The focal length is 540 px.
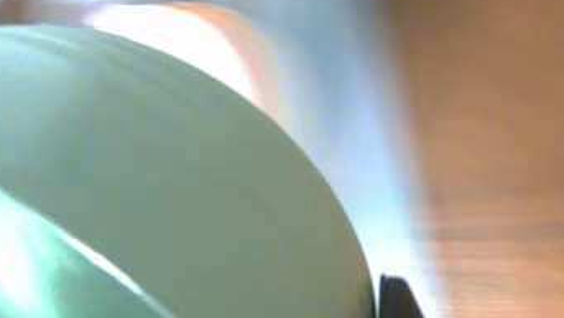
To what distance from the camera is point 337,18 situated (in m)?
0.319

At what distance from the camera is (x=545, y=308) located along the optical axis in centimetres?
24.8

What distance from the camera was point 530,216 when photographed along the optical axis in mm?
246

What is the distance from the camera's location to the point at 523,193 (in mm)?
246

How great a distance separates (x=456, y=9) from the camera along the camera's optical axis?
0.843 feet

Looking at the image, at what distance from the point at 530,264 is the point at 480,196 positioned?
0.040 meters

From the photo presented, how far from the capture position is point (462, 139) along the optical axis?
0.877 feet

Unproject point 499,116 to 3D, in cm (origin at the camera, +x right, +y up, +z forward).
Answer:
(10.6, 2.1, 24.9)

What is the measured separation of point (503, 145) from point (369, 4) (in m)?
0.113

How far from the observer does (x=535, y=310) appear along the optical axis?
25.2 cm

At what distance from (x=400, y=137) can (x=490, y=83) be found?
0.064 meters

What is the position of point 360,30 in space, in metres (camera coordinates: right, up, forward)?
(0.047, 0.076, 0.307)

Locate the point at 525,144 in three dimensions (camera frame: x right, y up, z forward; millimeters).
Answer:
(115, 7, 241)

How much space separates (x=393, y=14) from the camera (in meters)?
0.288

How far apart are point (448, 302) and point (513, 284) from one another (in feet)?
0.143

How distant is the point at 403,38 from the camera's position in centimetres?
28.5
